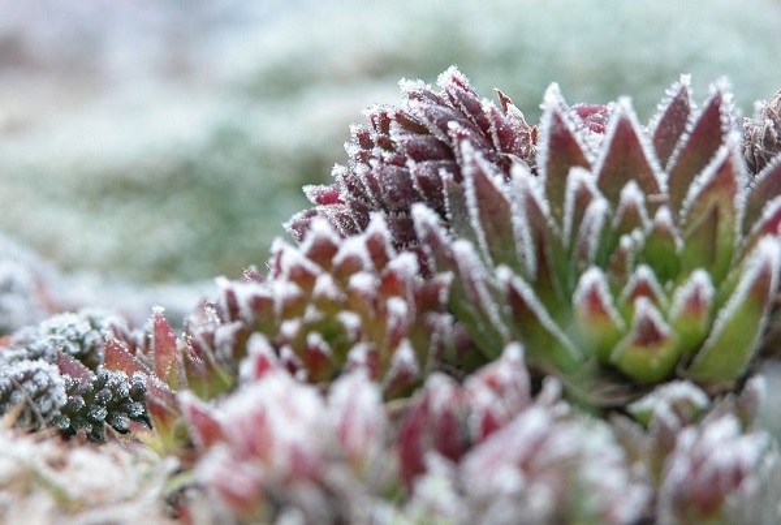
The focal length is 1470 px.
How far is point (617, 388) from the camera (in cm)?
17.0
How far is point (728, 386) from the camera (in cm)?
17.0
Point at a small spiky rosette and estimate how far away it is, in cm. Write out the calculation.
Pixel: (415, 156)
Edge pixels: (288, 229), (509, 102)
Apparent size = sqrt((509 - 288)**2 + (229 - 102)**2) = 255 px
Real size ~ 3.5 cm
Depth = focal length * real size / apparent size = 1470 * 3.5 / 255 = 20.2 cm
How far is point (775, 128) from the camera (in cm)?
21.2
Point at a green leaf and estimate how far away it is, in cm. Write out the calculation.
Pixel: (741, 317)
Edge pixels: (711, 378), (777, 239)
Apparent size = sqrt((777 - 711)**2 + (378 - 239)**2) = 154 px
Real size ~ 1.7 cm
Depth = focal length * real size / apparent size = 1470 * 1.7 / 154 = 16.2 cm
